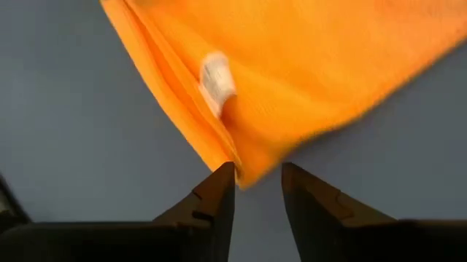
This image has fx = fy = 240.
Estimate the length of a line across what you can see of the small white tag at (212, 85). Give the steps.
Physical size ≈ 2.0 cm
Opposite edges: (199, 89), (233, 80)
Size in the image = √((233 - 199)² + (89 - 80)²) = 35 px
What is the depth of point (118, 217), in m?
0.16
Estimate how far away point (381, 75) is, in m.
0.11
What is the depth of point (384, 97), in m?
0.11
